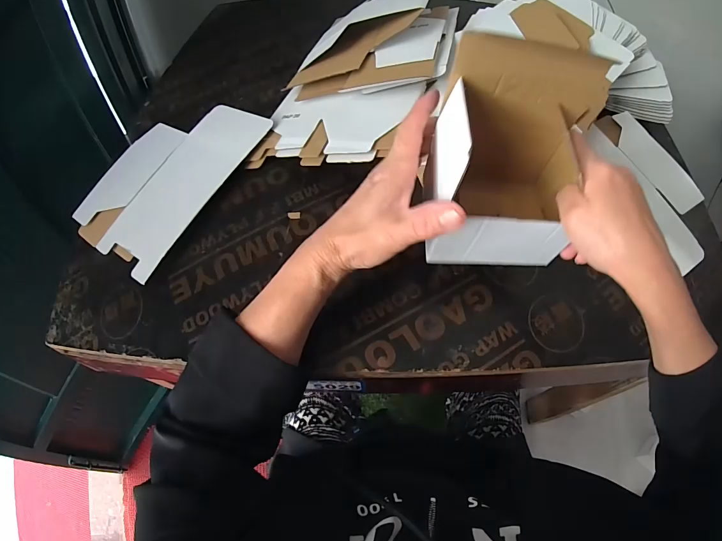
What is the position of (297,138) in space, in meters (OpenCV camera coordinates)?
(-0.079, -0.155, 0.443)

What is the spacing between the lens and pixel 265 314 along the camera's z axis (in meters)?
0.29

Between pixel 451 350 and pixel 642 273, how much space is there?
0.625ft

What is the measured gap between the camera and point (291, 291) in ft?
0.96

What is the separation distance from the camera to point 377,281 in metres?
0.39

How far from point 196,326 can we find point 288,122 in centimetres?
26.9

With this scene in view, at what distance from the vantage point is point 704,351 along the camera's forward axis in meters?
0.20

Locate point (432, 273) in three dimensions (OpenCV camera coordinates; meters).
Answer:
(0.071, 0.003, 0.390)

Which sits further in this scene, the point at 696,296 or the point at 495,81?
the point at 696,296

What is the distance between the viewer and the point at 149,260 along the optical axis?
38.6 cm

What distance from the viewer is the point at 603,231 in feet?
0.73

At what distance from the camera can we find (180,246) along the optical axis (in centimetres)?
41.4

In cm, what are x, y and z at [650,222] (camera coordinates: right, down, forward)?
(19.6, -3.6, 21.5)

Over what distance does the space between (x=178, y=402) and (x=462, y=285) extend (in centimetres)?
28.7

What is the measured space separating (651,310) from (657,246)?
45 millimetres

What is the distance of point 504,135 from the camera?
0.30 metres

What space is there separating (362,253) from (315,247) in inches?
1.54

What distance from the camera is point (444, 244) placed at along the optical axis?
0.32 m

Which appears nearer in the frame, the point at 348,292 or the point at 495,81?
the point at 495,81

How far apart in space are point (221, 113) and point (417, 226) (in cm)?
38.4
